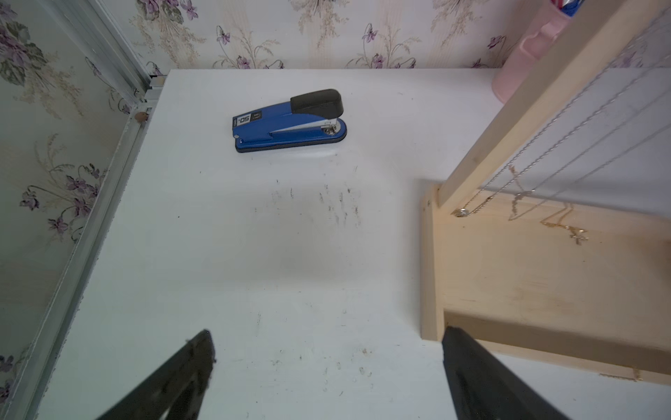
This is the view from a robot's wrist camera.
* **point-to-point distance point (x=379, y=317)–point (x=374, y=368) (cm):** 4
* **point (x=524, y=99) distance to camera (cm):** 15
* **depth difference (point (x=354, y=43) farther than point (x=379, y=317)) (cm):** 15
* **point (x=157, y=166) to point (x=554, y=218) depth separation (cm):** 4
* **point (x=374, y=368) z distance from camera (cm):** 22
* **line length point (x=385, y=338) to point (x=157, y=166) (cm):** 34
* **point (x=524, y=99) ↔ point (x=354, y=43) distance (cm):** 32
